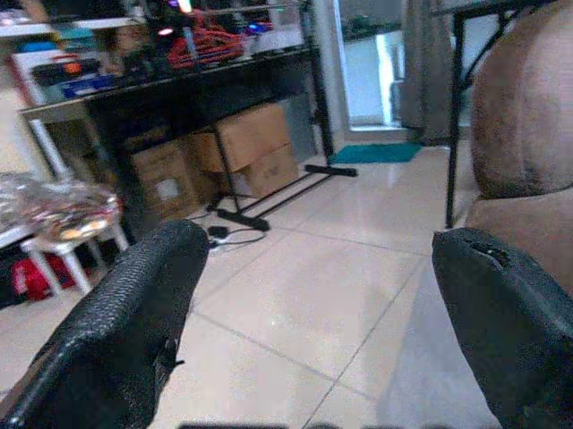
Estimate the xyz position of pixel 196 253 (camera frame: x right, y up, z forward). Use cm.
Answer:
(-2.4, -1.0, 9.1)

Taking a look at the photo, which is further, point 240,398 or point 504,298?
point 240,398

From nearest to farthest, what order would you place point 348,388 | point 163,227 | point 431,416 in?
point 163,227, point 431,416, point 348,388

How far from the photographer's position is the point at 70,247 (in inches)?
49.84

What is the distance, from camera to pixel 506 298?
7.0 cm

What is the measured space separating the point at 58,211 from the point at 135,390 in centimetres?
140.4

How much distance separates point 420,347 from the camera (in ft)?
1.81

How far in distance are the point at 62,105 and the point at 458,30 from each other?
132.9cm

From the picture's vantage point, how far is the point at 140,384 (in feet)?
0.21

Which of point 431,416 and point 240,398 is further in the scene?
point 240,398

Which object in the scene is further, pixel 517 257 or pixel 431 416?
pixel 431 416

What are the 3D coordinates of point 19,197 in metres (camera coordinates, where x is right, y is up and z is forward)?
(-0.961, 0.061, 1.278)

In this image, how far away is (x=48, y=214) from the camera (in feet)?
4.05

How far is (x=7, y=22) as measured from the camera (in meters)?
1.51

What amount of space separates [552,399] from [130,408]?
7.2cm

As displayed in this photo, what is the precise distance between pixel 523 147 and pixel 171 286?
0.71m

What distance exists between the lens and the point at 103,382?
5.8 centimetres

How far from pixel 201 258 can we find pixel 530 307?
0.07m

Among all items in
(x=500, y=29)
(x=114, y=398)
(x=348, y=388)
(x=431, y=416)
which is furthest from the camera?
(x=500, y=29)

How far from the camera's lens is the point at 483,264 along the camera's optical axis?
77 mm

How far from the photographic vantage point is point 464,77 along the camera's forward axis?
109.1 centimetres

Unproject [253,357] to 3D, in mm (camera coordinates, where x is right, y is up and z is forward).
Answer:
(-99, -371, 953)

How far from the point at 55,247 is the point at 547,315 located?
1.46 m
